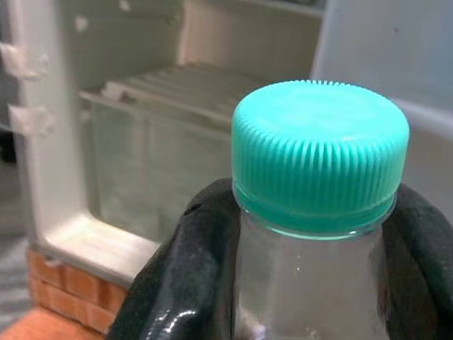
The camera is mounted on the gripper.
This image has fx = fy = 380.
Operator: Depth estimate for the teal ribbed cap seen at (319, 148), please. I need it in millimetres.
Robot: 60 millimetres
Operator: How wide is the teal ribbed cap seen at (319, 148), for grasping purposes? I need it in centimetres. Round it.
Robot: 3 centimetres
